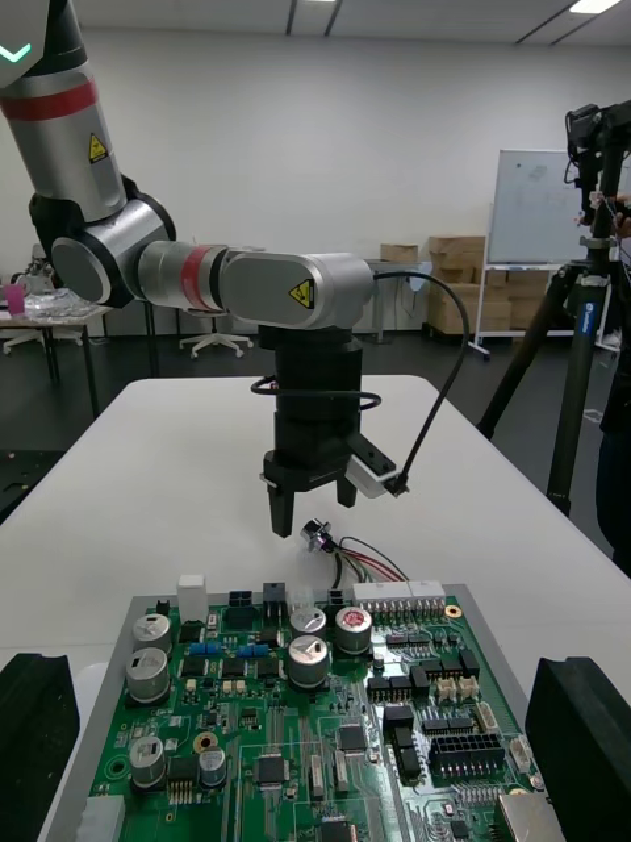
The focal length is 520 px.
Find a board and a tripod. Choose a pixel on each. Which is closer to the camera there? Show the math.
Board: pixel (377, 793), depth ≈ 18.9 cm
Tripod: pixel (592, 138), depth ≈ 97.8 cm
Depths: 18.9 < 97.8
Closer to the camera: board
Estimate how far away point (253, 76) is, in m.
4.848
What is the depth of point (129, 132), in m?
4.875
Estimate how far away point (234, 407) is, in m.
1.070
